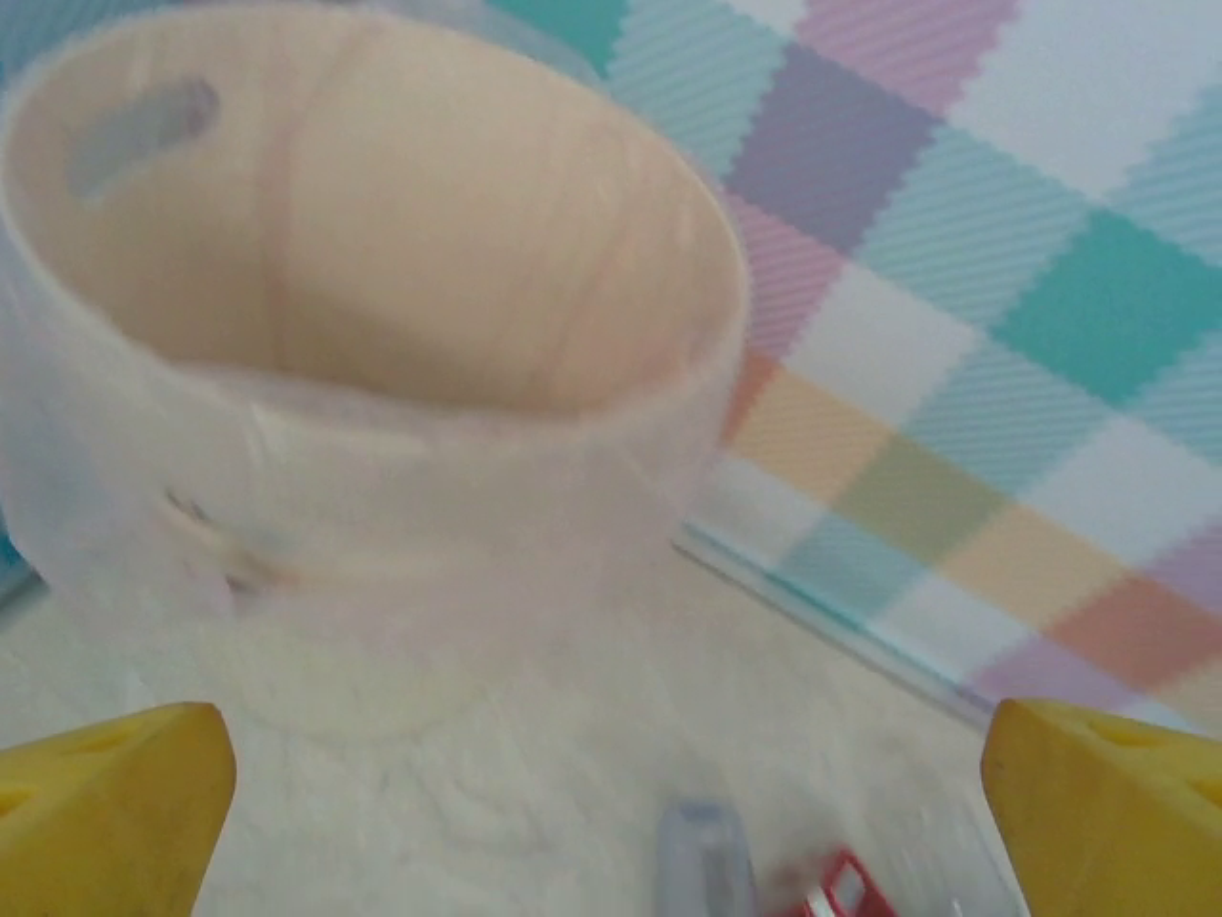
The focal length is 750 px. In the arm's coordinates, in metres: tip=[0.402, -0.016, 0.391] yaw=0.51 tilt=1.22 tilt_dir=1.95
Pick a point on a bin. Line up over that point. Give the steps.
Bin: pixel (384, 365)
Spot straight below the gripper: below the image
Error right in the image: about -0.056 m
Error up in the image: about 0.343 m
Image right, in the arm's axes = (cos(yaw), sin(yaw)) = (cos(0.51), sin(0.51)) = (0.873, 0.488)
Image up, in the arm's axes = (-sin(yaw), cos(yaw)) = (-0.488, 0.873)
Move = error right * image right + error up * image up = -0.056 * (0.873, 0.488) + 0.343 * (-0.488, 0.873) = (-0.216, 0.272) m
Goal = tip + move = (0.402, -0.016) + (-0.216, 0.272) = (0.186, 0.256) m
Distance to move = sqrt((-0.216)^2 + 0.272^2) = 0.347 m
Lined up already (within 0.02 m)? 0.347 >= 0.02, so no
